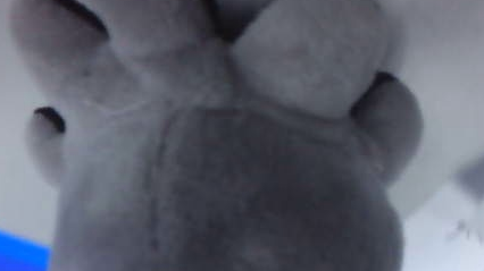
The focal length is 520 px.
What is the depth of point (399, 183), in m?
0.135
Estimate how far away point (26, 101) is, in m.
0.129
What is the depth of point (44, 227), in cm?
15.6
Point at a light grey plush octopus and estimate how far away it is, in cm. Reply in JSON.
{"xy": [220, 229], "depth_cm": 7.2}
